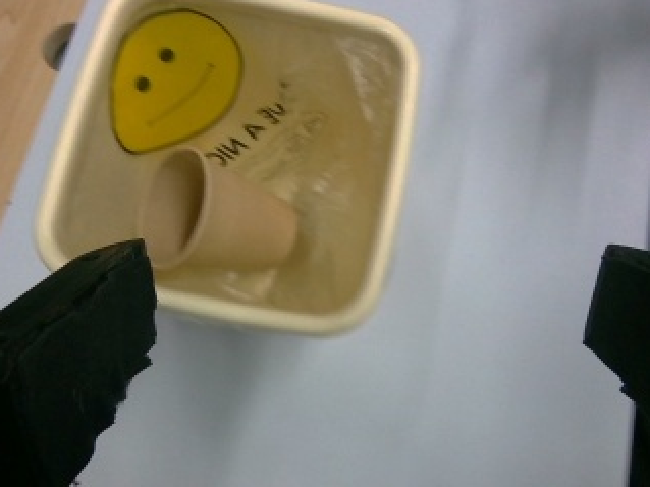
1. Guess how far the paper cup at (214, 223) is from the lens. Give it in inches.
9.5 in
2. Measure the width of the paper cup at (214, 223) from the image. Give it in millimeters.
57 mm
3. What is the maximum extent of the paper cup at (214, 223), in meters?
0.092 m
